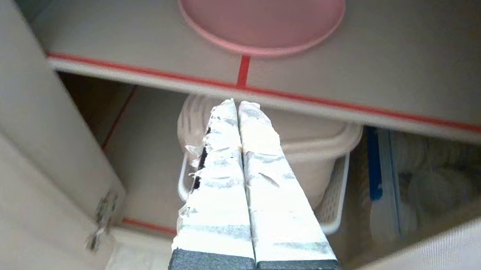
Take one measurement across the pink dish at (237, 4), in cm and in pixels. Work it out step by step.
Real span ≈ 19.6 cm
Endpoints: (179, 4), (344, 4)
Apparent span = 344 - 179 = 165 px
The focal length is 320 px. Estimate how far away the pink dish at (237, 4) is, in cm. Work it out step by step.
Distance = focal length · real span / apparent span = 320 · 19.6 / 165 = 38.0 cm
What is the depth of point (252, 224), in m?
0.075
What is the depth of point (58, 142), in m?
0.406
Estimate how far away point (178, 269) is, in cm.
6.6
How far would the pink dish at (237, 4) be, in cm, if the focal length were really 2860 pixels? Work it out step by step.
Distance = focal length · real span / apparent span = 2860 · 19.6 / 165 = 339.7 cm
